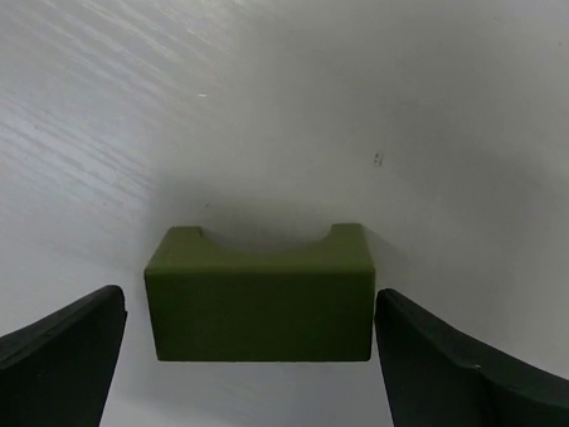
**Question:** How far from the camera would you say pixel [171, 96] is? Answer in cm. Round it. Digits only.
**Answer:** 14

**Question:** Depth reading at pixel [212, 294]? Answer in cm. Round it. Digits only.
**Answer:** 12

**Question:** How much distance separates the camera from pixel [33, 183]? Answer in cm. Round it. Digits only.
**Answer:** 15

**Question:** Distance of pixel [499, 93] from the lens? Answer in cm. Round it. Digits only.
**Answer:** 13

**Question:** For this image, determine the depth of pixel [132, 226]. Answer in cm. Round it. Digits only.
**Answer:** 15

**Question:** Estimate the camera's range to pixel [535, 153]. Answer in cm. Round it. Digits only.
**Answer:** 14

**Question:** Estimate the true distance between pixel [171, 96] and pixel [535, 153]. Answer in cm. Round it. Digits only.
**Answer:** 10

